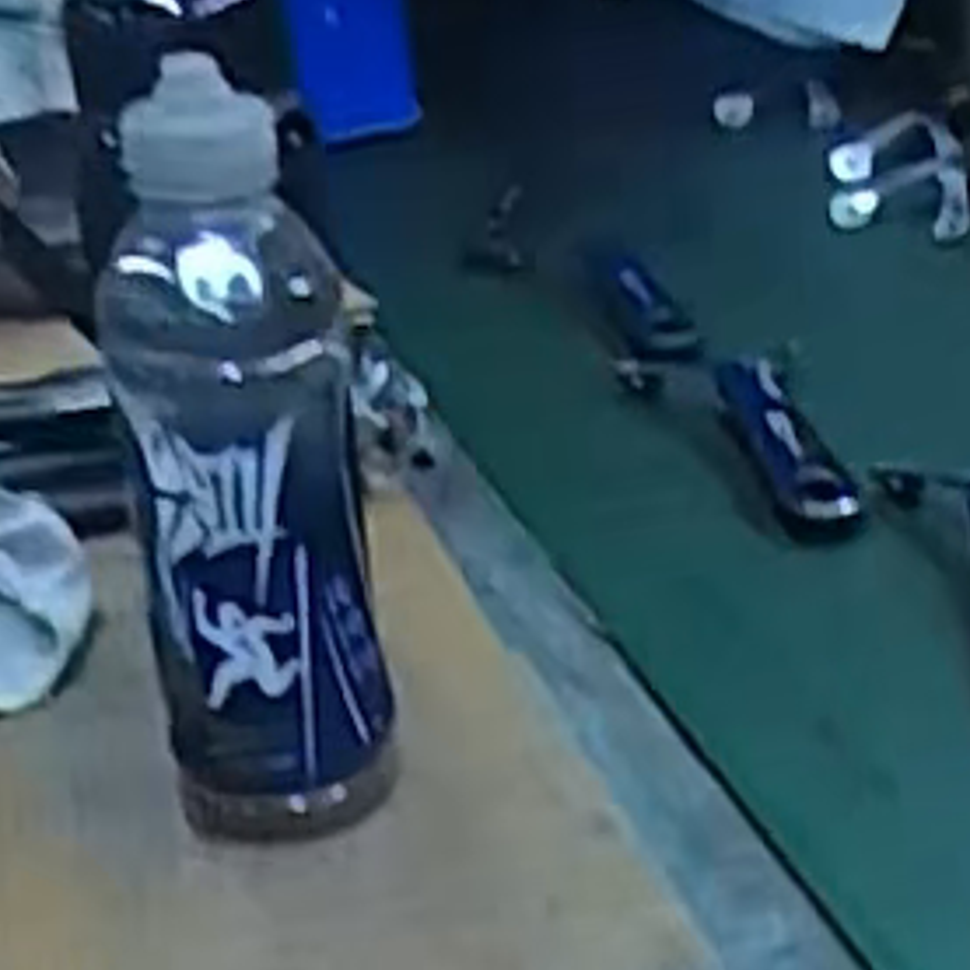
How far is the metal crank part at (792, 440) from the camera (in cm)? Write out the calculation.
Edges: (719, 360), (843, 537)
Physical span ≈ 9.0 cm
Apparent span = √((843 - 719)² + (537 - 360)²) = 216 px
Focal length ≈ 1990 px
Depth = focal length × physical span / apparent span = 1990 × 9.0 / 216 = 82.9 cm
